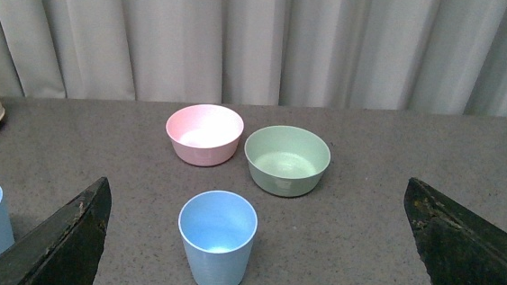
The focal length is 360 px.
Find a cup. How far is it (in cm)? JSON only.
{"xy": [217, 219], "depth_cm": 39.4}
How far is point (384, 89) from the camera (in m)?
0.697
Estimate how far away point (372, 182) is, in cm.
51.0
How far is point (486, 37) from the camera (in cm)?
60.4
